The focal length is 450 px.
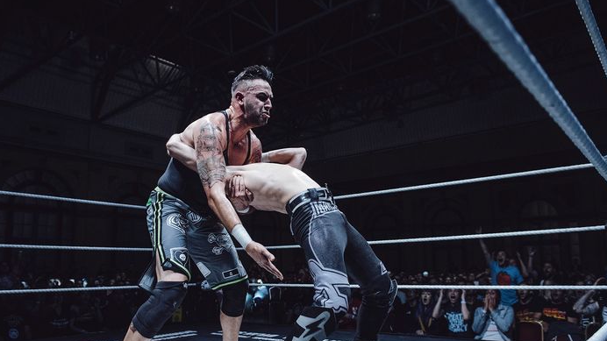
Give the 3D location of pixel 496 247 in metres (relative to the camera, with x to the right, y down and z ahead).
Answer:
(4.68, 1.88, 11.20)

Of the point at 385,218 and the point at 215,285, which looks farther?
the point at 385,218

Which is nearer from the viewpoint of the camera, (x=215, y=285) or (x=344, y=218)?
(x=344, y=218)

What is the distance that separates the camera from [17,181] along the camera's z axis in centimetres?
953

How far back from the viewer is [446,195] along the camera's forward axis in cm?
1258

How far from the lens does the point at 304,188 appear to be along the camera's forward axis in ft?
5.64

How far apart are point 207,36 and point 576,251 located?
9467mm

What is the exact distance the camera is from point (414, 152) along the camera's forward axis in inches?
479

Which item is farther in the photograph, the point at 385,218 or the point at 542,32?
the point at 385,218

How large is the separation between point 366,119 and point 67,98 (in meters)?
7.51

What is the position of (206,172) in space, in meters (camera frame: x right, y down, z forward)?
(-0.37, 0.01, 1.72)

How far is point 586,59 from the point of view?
982 cm

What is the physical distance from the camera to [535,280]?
6.31m

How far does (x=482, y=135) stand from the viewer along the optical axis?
1111cm

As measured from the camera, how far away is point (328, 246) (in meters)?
1.56

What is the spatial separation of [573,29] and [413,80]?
3198 mm

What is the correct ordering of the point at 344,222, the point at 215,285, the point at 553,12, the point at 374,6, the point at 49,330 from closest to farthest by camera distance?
the point at 344,222 → the point at 215,285 → the point at 49,330 → the point at 374,6 → the point at 553,12

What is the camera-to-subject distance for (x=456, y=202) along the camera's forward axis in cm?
1248

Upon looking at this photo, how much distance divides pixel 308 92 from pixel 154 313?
10359 mm

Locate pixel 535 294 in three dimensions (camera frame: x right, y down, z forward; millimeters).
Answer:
(2449, 1306, 4871)

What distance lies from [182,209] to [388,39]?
27.1 feet

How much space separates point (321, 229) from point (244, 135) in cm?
69

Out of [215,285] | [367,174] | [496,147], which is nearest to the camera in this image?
[215,285]
